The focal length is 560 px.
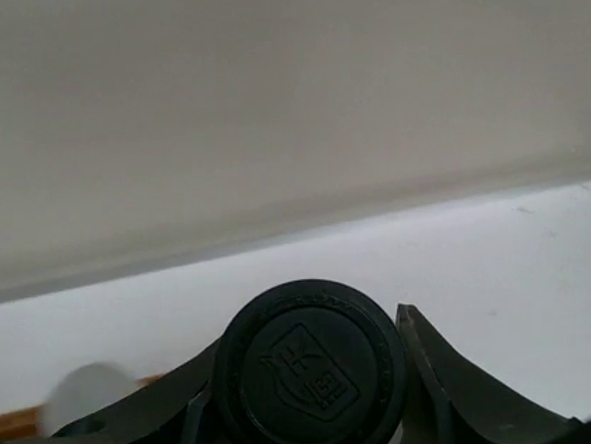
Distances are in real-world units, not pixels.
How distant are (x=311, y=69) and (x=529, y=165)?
29.0cm

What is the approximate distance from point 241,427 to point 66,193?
548 millimetres

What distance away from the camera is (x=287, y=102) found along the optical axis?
528mm

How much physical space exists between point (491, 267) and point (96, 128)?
1.327ft

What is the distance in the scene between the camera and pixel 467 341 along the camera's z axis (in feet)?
1.644

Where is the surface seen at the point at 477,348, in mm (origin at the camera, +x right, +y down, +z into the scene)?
(168, 117, 494)

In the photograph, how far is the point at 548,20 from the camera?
1.595ft

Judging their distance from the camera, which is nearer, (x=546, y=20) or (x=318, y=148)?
(x=546, y=20)

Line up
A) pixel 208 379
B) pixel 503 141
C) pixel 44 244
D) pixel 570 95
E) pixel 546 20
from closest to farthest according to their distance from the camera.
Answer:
pixel 208 379, pixel 546 20, pixel 570 95, pixel 503 141, pixel 44 244

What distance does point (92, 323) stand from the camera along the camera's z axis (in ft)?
1.971

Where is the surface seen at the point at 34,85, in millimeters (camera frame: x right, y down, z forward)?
(-218, -114, 491)

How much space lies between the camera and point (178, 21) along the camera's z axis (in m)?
0.460

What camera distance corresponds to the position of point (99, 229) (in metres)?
0.629

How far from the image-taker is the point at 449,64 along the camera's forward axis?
0.512m

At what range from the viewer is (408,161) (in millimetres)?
600

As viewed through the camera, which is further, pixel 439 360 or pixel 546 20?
pixel 546 20

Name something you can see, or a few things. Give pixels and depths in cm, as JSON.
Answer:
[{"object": "black-capped bottle", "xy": [308, 377], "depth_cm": 9.1}]

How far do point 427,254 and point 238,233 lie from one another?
0.218m
